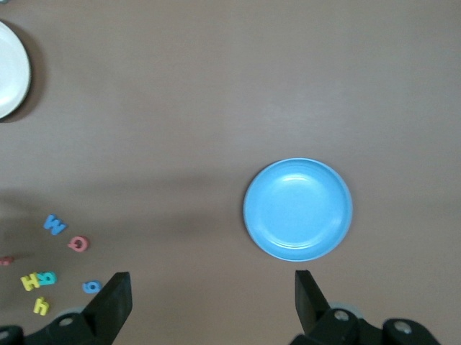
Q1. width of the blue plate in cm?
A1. 20.0

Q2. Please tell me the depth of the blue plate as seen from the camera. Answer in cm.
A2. 53.3

